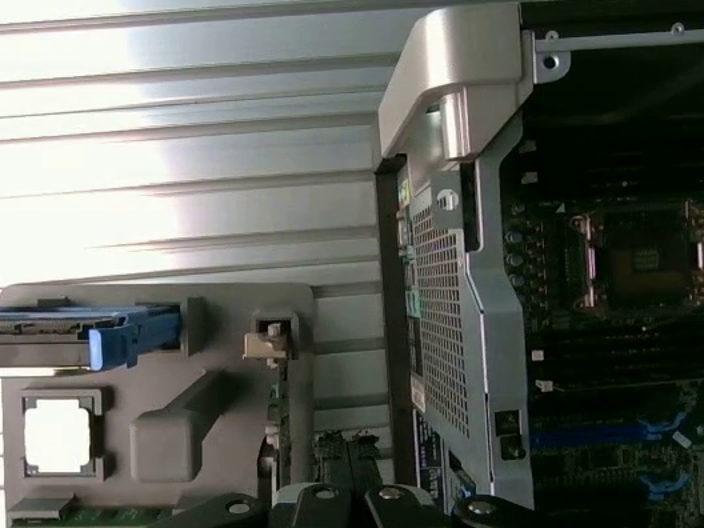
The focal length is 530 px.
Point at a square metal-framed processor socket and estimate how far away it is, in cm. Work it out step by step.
Location: (62, 419)
Edges: (64, 390), (66, 481)
Apparent size = sqrt((66 - 64)^2 + (481 - 390)^2) = 91 px
Real size: about 6.2 cm
Distance = focal length * real size / apparent size = 530 * 6.2 / 91 = 36.1 cm
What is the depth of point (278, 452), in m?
0.30
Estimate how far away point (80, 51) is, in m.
0.36
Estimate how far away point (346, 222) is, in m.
0.37
